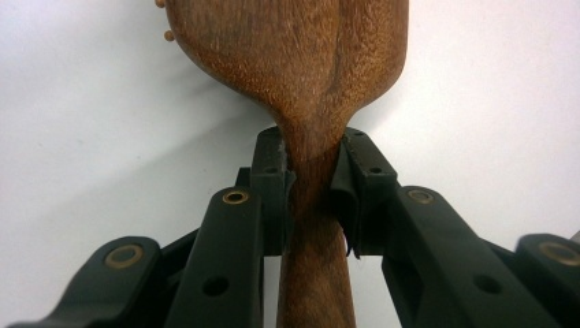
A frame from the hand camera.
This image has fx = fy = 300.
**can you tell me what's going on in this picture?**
a dark two-fingered gripper is holding a brown wooden thing with a narrow neck and a wide rounded end, over a plain whitish surface.

**So how far away from us is the handle at (313,226) in this picture? A rough figure will do.**
9 cm

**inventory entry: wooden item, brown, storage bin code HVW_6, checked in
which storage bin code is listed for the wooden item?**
HVW_6

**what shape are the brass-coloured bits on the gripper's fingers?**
round, like little rings

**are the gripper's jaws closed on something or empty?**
they're closed around the narrow part of a brown wooden object.

